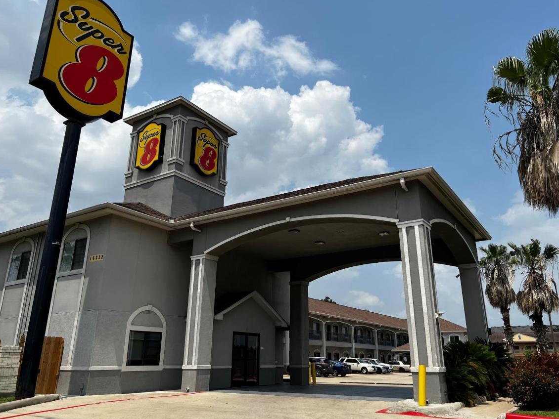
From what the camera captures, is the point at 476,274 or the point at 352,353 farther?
the point at 352,353

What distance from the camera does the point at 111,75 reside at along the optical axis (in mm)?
15680

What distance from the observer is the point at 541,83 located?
47.6ft

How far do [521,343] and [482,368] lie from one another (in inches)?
2915

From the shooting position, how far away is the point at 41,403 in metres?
13.0

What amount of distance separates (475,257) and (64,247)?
674 inches

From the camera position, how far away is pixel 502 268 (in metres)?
34.9

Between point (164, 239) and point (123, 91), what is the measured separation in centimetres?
636

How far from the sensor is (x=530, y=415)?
9.68 m

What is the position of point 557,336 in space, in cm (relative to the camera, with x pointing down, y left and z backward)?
(2243, -4892, -7865)

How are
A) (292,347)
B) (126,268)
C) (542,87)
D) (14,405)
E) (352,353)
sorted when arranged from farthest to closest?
(352,353)
(292,347)
(126,268)
(542,87)
(14,405)

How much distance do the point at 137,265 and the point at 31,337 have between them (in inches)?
212

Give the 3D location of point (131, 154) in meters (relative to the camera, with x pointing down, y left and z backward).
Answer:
(-3.02, 8.12, -24.62)

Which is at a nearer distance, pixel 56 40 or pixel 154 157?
pixel 56 40

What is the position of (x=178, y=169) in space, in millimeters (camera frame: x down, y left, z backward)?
(-2029, 5065, -22599)

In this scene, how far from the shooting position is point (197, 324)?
17.0 meters

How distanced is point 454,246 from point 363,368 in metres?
29.4

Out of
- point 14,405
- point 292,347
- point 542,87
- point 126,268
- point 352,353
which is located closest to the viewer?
point 14,405

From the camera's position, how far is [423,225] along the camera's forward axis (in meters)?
13.1

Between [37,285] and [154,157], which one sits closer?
[37,285]

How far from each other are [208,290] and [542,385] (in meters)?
11.5

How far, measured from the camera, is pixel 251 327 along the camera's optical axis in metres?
21.0

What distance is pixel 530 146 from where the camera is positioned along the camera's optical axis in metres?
14.7
